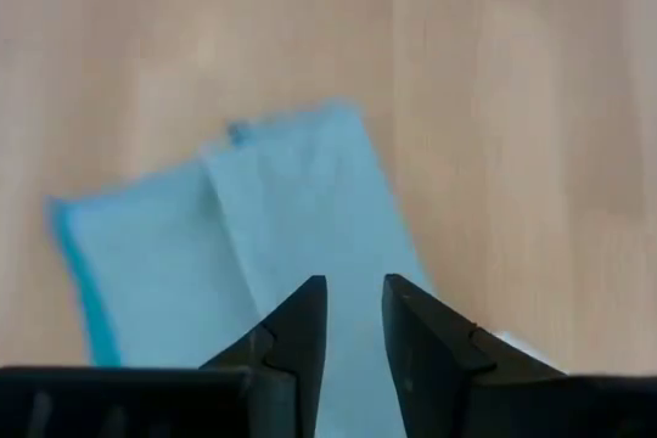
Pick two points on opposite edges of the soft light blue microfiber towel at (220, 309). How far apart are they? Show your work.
Real size ~ 15.7 cm
Opposite edges: (92, 347), (414, 252)
Size in pixels = sqrt((414 - 92)**2 + (347 - 252)**2) = 336 px
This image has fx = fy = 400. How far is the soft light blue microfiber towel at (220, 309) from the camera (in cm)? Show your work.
Distance from the camera = focal length * real size / size in pixels = 400 * 15.7 / 336 = 18.7 cm
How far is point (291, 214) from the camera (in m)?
0.193
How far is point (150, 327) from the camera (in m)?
0.181
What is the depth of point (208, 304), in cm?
18.5
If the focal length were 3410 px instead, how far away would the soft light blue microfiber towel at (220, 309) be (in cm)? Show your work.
Distance from the camera = focal length * real size / size in pixels = 3410 * 15.7 / 336 = 159.3 cm
